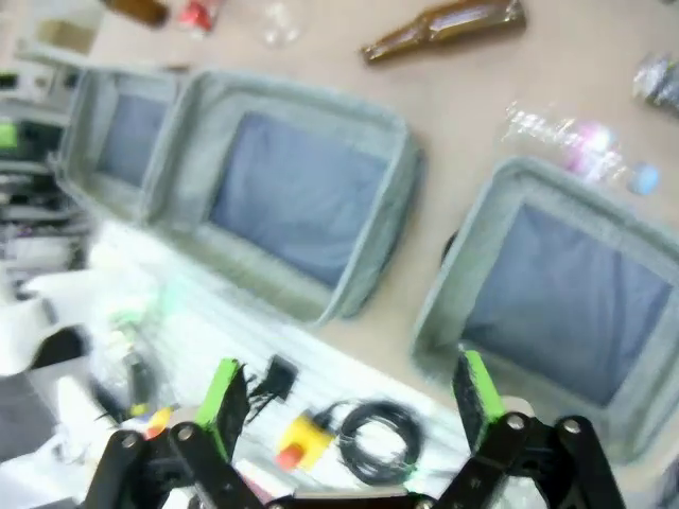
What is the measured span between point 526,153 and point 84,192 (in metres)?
0.664

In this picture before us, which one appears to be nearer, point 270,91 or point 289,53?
point 270,91

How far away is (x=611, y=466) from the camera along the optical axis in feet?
0.878

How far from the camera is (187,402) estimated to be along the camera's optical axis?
0.759 m

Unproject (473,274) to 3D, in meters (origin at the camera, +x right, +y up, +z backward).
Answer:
(0.138, -0.012, -0.383)

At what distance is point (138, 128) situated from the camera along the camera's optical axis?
0.564 meters

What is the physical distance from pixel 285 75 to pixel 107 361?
80.9 centimetres

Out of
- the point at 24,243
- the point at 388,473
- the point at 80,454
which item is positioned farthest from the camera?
the point at 24,243

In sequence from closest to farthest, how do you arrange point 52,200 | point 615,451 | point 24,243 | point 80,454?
point 615,451, point 80,454, point 24,243, point 52,200

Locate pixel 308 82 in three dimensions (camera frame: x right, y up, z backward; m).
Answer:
(-0.040, 0.227, -0.448)

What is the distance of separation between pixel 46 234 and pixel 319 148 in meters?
2.143

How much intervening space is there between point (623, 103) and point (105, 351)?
111.9 cm

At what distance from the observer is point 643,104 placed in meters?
0.302

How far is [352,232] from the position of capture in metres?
0.439

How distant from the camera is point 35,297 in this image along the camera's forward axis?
0.547m

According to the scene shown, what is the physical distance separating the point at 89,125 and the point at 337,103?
0.523 meters

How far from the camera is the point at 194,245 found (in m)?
0.451

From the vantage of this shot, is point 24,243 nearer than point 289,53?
No

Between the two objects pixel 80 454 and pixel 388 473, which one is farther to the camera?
pixel 80 454

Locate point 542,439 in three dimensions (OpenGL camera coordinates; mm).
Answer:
(57, -50, -90)

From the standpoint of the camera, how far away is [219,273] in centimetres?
40.3

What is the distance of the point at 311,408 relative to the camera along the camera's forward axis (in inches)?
25.34

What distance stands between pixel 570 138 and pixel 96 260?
0.994m
